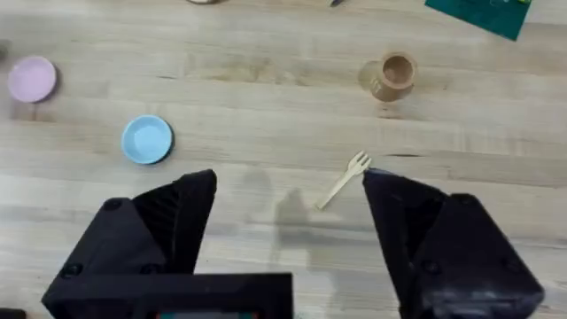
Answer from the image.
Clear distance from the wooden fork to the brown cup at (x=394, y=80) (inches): 3.3
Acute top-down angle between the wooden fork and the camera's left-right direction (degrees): 44
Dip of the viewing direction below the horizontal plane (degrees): 81
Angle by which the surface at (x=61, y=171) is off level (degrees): 0
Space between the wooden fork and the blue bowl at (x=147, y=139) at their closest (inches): 9.6
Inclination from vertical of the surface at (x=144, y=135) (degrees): 89
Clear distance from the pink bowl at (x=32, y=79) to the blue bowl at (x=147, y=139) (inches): 5.7
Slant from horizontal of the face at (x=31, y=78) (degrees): 1
